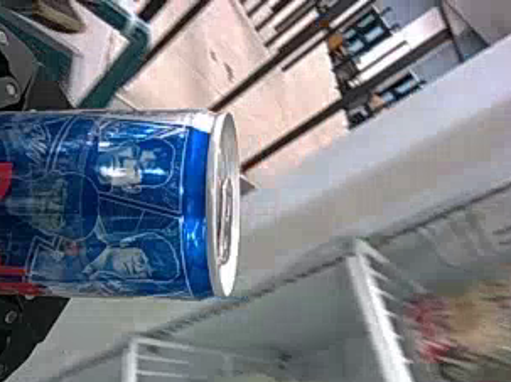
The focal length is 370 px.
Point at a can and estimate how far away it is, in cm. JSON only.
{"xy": [80, 202], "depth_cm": 9.7}
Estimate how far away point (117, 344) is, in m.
0.459
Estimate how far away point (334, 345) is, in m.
0.589
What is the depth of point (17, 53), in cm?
12.7
